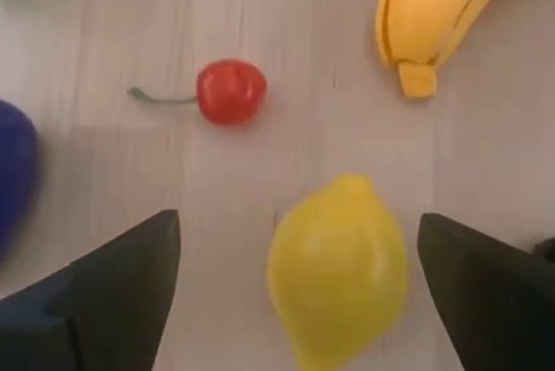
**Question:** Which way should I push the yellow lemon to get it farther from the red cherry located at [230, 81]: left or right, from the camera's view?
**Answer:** Right.

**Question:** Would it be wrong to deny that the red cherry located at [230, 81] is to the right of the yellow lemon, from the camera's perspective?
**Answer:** No.

